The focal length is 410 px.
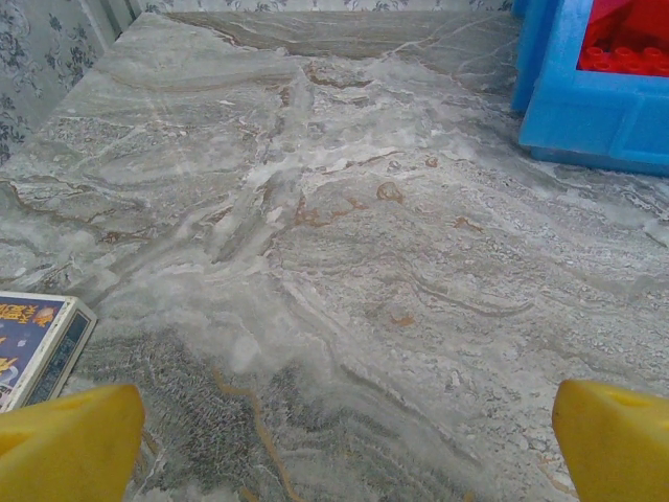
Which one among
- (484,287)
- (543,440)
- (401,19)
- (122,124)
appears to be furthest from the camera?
(401,19)

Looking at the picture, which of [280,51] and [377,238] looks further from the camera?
[280,51]

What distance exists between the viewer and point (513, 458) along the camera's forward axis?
0.451 ft

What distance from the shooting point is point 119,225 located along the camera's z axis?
213 millimetres

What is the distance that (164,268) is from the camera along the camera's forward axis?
0.194m

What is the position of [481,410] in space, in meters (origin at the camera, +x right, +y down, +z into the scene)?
(0.051, 0.057, 0.147)

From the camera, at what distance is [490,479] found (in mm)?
134

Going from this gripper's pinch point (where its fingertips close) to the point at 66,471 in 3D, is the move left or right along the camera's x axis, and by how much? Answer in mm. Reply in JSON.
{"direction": "left", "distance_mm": 48}

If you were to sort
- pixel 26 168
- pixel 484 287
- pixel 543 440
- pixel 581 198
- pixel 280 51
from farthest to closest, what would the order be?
pixel 280 51 → pixel 26 168 → pixel 581 198 → pixel 484 287 → pixel 543 440

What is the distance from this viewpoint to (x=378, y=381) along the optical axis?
15.6 centimetres

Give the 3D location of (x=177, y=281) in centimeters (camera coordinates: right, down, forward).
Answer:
(-7.5, 1.4, 18.9)

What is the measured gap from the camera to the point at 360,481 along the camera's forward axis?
13.6 centimetres

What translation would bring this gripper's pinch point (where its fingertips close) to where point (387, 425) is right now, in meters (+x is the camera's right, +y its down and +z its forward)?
(0.016, 0.027, 0.053)

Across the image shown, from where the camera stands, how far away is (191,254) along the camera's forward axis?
0.198 m

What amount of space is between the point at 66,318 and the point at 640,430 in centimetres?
18.2

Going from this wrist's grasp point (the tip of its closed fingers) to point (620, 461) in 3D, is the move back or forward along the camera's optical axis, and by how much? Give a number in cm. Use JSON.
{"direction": "back", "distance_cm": 2.1}

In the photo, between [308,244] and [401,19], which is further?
[401,19]

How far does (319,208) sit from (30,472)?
0.164 metres

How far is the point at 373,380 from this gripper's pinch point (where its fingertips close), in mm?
66

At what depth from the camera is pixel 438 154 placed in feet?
0.768

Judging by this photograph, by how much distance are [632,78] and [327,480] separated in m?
0.201

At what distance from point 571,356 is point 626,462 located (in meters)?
0.097

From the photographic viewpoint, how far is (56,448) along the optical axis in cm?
6.8

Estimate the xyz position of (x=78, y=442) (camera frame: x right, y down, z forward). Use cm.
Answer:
(-4.7, 3.4, 7.3)

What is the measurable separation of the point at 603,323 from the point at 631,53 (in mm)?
175

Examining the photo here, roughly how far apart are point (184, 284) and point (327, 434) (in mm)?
93

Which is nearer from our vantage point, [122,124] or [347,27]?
[122,124]
